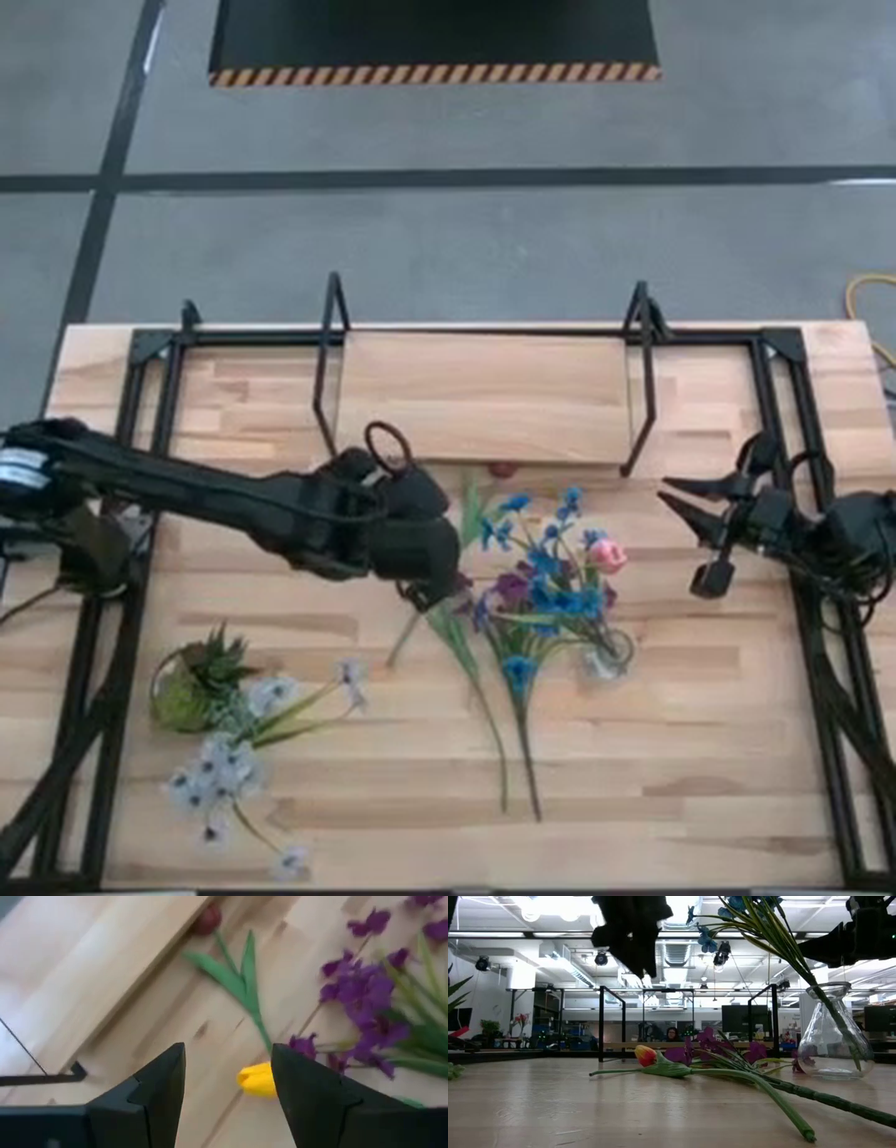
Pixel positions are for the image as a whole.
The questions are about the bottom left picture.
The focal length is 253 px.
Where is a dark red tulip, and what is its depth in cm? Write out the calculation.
Pixel: (207, 920)
Opposite edges: (196, 933), (220, 909)
Apparent size = √((220 − 196)² + (933 − 909)²) = 34 px
Actual size ≈ 3.8 cm
Distance from the camera = focal length × actual size ÷ apparent size = 253 × 3.8 ÷ 34 = 28.3 cm
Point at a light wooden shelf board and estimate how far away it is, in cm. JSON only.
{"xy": [87, 968], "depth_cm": 26.9}
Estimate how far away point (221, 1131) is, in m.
0.249
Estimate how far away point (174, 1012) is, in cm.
28.7
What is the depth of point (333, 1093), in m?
0.064
